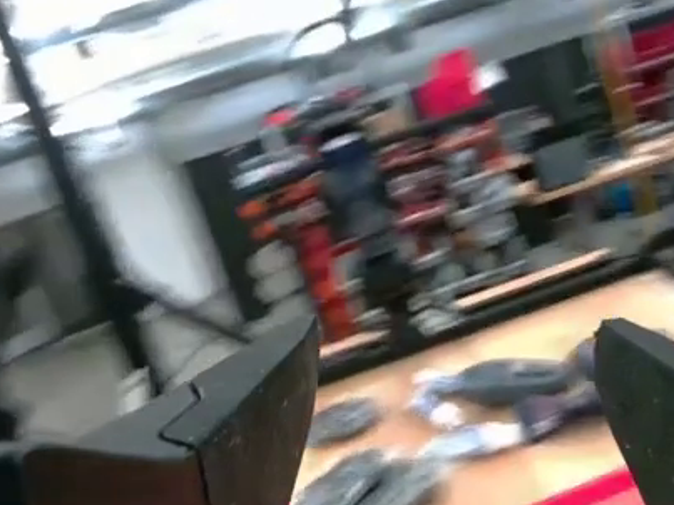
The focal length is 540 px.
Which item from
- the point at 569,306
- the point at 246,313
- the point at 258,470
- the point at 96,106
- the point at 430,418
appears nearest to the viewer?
the point at 258,470

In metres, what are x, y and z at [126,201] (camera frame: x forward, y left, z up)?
(5.090, 1.876, 0.463)

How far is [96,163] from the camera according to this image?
5058 millimetres

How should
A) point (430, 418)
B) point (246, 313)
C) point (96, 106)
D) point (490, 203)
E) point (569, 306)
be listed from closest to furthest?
1. point (430, 418)
2. point (569, 306)
3. point (490, 203)
4. point (246, 313)
5. point (96, 106)

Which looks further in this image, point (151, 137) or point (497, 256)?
point (151, 137)

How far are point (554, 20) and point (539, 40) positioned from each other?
0.730 feet

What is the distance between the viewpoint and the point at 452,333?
749mm

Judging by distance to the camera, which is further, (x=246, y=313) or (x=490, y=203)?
(x=246, y=313)

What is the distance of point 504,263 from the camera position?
2.345 meters

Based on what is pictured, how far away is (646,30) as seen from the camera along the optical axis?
14.167ft

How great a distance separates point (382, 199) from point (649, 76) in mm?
4643

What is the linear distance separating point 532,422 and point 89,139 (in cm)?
529.1

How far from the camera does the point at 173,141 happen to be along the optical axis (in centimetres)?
501.7

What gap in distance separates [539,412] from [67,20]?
15.870 ft

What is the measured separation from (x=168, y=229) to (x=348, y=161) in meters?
4.818

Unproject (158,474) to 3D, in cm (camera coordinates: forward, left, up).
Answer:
(5.3, 1.7, -2.1)

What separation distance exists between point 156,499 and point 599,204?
14.684 ft

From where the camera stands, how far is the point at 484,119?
232.3 cm

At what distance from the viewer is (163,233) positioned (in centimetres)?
510.8

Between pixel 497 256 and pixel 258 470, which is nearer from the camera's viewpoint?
pixel 258 470

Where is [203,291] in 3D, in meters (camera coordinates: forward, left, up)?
(5.153, 1.212, -0.360)

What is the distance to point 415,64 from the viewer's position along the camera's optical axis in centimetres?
476.5

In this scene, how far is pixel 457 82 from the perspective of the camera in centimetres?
230.8
